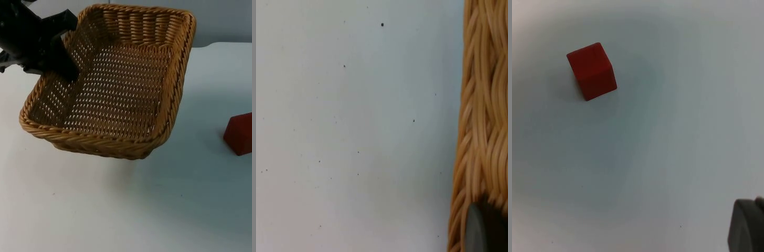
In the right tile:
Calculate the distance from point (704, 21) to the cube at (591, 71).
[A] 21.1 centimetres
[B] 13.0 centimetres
A
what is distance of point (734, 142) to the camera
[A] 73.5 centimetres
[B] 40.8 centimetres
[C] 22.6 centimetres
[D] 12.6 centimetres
B
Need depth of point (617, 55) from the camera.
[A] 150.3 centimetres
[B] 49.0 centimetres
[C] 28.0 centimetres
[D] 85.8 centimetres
B
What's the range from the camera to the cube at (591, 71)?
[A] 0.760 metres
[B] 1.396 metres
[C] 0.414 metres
C
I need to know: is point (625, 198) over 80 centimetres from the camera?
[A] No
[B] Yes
A
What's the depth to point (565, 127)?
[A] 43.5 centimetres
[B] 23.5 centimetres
A
